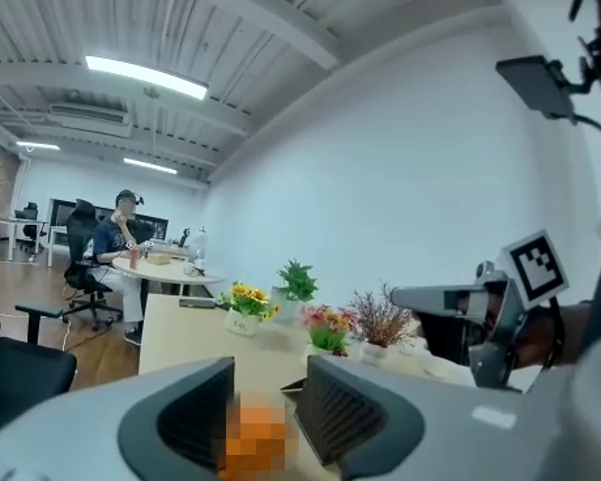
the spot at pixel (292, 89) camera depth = 2.09 m.
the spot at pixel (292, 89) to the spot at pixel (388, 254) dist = 2.19 m.
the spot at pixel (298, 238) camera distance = 1.71 m.
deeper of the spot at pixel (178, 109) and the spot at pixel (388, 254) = The spot at pixel (178, 109).
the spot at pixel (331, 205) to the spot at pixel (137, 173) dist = 4.69 m.
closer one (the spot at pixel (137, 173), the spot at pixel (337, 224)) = The spot at pixel (337, 224).
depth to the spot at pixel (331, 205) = 1.50 m.
